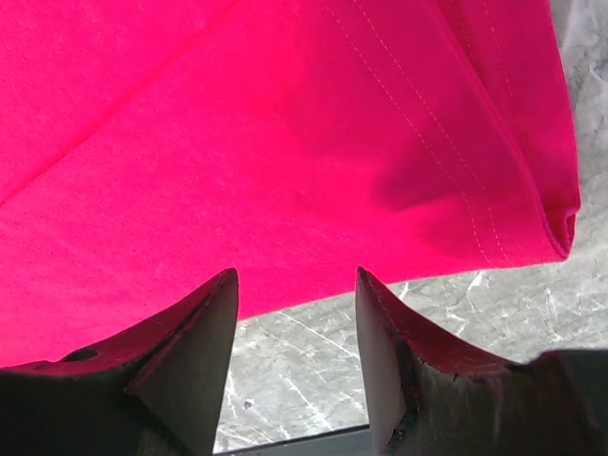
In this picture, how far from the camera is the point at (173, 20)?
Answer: about 0.119 m
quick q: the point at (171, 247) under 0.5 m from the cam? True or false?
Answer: true
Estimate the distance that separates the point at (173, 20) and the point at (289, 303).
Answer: about 0.139 m
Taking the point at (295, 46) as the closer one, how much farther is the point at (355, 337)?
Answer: about 0.113 m
